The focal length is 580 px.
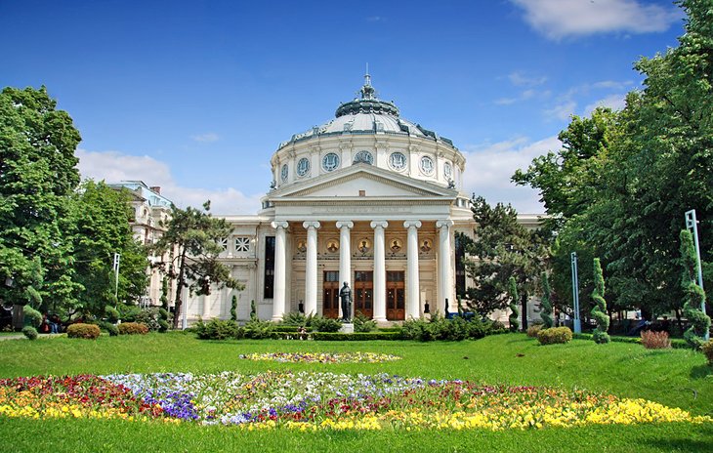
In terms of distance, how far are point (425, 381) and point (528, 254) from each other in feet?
101

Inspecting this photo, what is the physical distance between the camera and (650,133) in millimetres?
25109

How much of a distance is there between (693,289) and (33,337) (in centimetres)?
2323

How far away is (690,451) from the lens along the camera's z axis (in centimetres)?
835

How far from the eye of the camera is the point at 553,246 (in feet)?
124

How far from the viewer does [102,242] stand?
36.6m

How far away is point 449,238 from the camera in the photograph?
53.6 metres

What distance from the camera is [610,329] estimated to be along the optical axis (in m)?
39.1

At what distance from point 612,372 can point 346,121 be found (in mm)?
52264

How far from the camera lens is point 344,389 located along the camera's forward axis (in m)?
13.8

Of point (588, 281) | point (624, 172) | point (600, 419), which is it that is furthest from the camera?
point (588, 281)

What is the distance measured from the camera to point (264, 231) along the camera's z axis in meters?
59.3

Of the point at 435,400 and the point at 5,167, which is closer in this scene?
the point at 435,400

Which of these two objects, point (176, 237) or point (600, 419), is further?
point (176, 237)

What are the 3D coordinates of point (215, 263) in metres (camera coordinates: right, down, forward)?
(-11.47, 2.98, 47.00)

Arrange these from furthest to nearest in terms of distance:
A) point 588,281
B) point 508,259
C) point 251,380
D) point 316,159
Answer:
point 316,159
point 508,259
point 588,281
point 251,380

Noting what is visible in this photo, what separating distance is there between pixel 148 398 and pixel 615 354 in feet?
43.1

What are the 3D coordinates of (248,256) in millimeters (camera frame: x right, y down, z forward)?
(-11086, 3060, 59406)

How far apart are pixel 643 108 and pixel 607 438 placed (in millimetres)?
21115

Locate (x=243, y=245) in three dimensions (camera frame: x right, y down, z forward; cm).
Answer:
(-1165, 197, 5975)

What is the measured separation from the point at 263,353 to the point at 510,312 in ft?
113

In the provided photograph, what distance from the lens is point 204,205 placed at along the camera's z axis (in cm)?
4844
